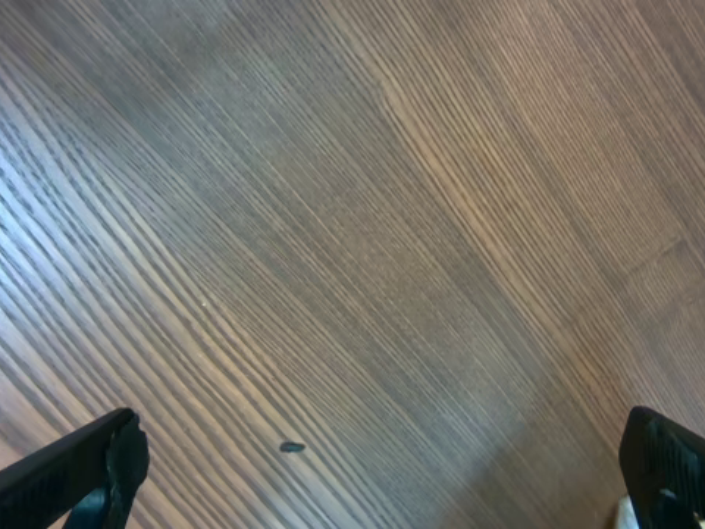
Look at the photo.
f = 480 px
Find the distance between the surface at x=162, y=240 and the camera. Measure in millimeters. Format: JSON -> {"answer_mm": 232}
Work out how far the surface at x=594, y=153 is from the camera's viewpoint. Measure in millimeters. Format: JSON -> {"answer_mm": 241}
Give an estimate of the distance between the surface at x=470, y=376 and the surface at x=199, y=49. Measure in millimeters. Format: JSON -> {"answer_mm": 211}
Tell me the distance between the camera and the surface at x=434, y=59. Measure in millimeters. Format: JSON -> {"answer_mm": 226}
